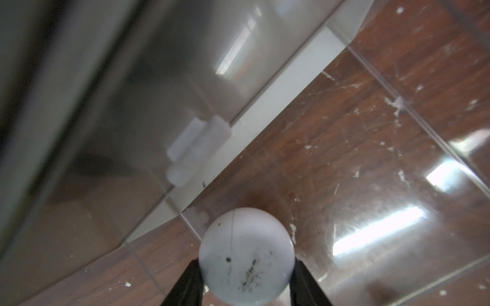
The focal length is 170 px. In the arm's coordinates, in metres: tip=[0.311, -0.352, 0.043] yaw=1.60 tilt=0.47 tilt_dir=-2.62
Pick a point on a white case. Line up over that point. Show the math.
White case: at (246, 255)
Going straight down, the gripper lands at: (245, 261)
Offset right in the image ≈ 0.004 m
Offset up in the image ≈ 0.011 m
Image right, in the arm's axes = (cos(yaw), sin(yaw)) = (cos(1.60), sin(1.60)) = (-0.029, 1.000)
Image up, in the arm's axes = (-sin(yaw), cos(yaw)) = (-1.000, -0.029)
Move = offset right × image right + offset up × image up = 0.004 × (-0.029, 1.000) + 0.011 × (-1.000, -0.029) = (-0.011, 0.004) m
Target = tip + move = (0.311, -0.352) + (-0.011, 0.004) = (0.300, -0.348) m
Distance to move = √((-0.011)² + 0.004²) = 0.012 m
Lined up already (within 0.02 m)? 0.012 < 0.02, so yes
